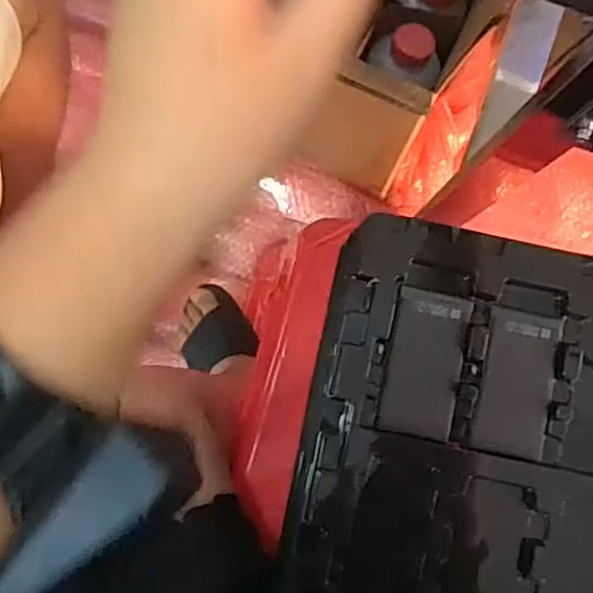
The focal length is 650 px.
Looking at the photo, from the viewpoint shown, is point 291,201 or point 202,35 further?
point 291,201

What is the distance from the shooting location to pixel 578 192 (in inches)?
39.70

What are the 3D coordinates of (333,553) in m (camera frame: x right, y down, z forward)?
(0.021, 0.148, 0.375)

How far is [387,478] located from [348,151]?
0.667 m

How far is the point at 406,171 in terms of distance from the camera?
93.8 centimetres

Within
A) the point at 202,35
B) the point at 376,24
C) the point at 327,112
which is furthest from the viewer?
the point at 327,112

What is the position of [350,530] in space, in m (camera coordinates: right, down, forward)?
(0.031, 0.136, 0.378)

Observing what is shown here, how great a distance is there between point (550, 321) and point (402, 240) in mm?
104

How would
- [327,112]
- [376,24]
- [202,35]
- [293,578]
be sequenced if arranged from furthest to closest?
1. [327,112]
2. [376,24]
3. [293,578]
4. [202,35]

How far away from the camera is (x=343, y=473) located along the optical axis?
1.245 feet

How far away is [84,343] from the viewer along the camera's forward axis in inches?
7.23

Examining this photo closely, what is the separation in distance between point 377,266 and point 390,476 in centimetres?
12.4

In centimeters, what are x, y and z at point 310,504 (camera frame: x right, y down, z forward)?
(0.8, 12.1, 37.8)

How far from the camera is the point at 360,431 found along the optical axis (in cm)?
38.2

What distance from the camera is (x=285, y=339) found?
0.512 meters

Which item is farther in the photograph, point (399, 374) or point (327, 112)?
point (327, 112)

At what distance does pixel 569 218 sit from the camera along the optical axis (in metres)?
1.010

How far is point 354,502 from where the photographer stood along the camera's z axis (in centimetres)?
37.9

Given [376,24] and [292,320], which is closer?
[292,320]

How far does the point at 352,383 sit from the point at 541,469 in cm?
12.7

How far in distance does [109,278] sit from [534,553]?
1.058 feet

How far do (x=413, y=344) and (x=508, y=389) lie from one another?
0.064 metres

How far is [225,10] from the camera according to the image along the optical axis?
160 millimetres
